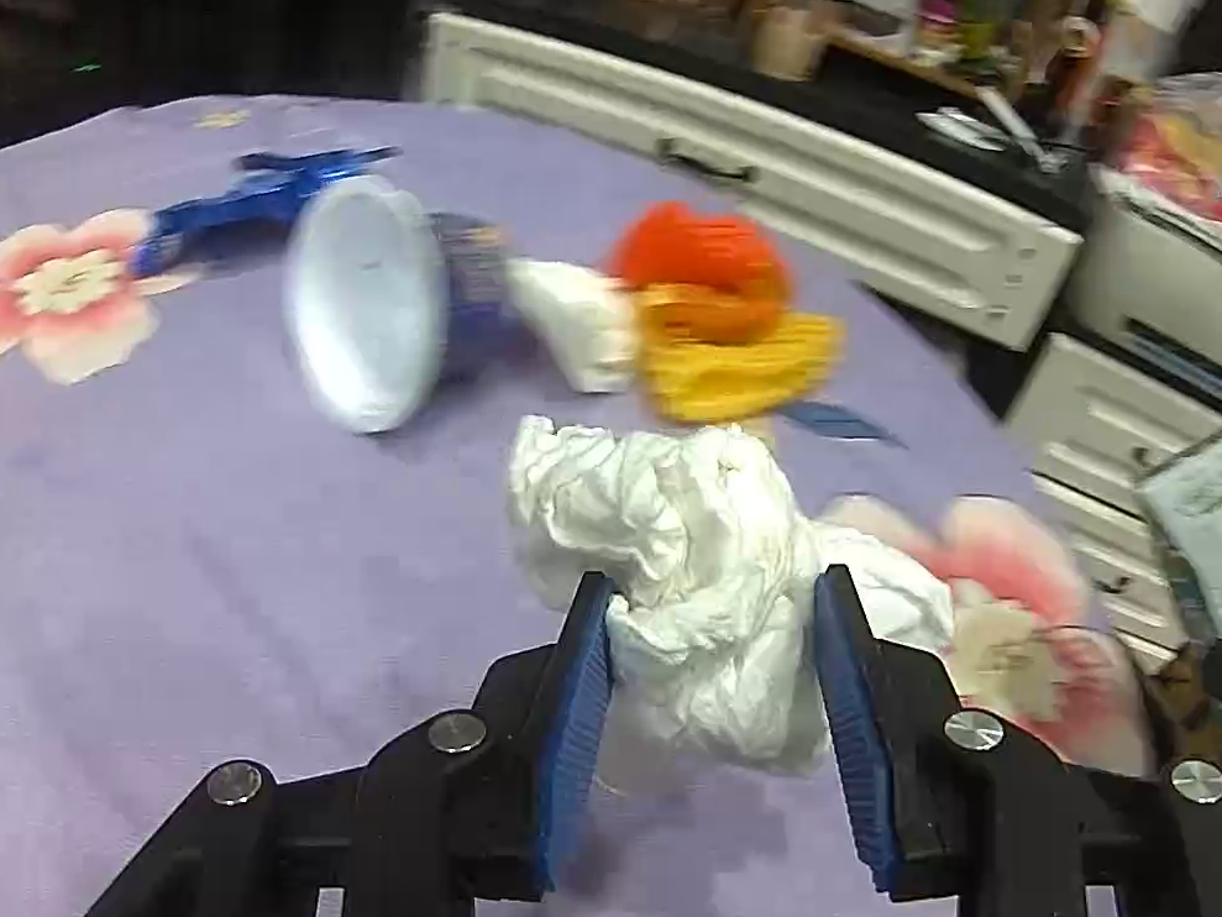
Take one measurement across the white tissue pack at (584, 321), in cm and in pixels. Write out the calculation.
Physical span ≈ 6.7 cm
Edges: (541, 260), (630, 386)
Span in the image = √((630 - 541)² + (386 - 260)²) = 154 px
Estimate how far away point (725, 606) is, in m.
0.116
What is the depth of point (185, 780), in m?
0.145
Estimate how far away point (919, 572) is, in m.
0.140
